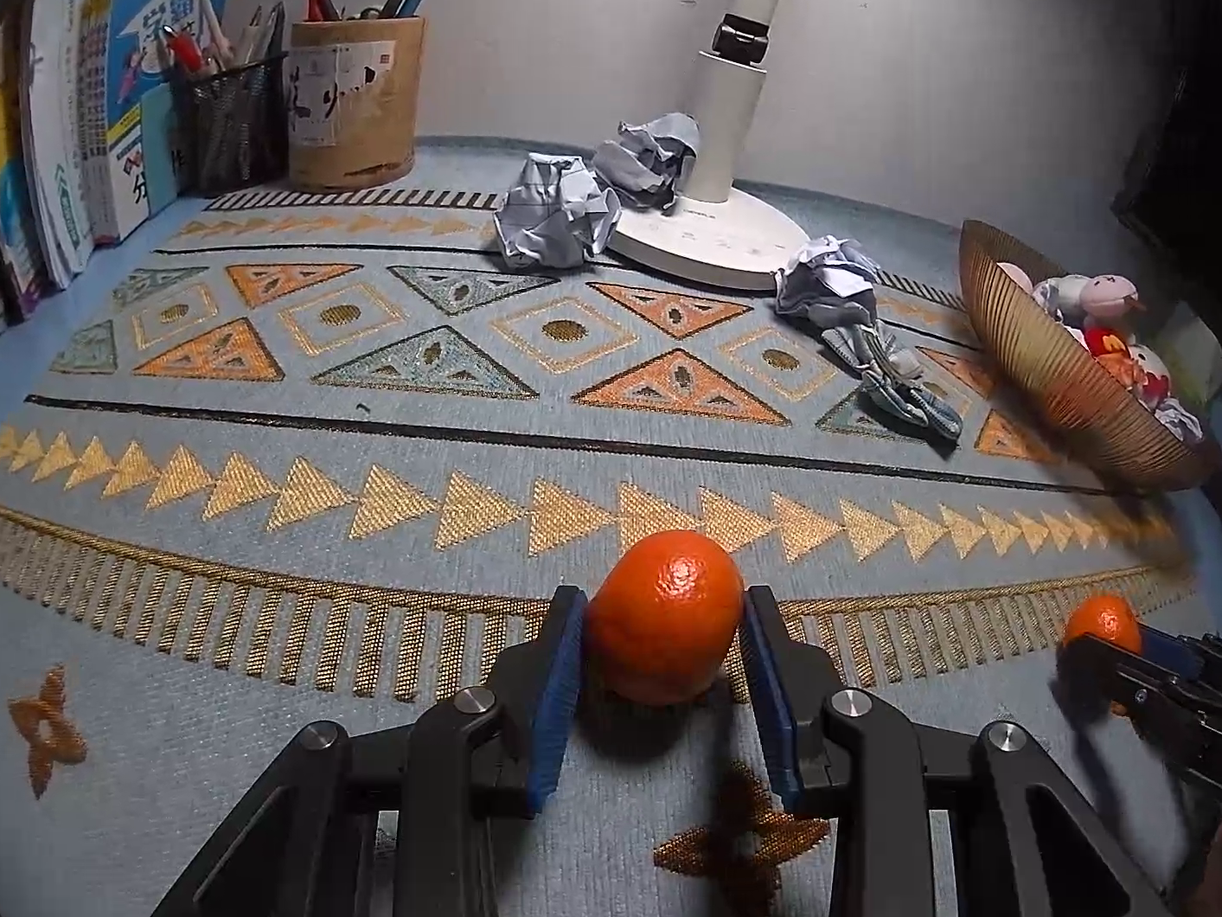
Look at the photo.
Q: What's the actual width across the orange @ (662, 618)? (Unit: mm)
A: Approximately 30 mm
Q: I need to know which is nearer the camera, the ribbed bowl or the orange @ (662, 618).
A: The orange
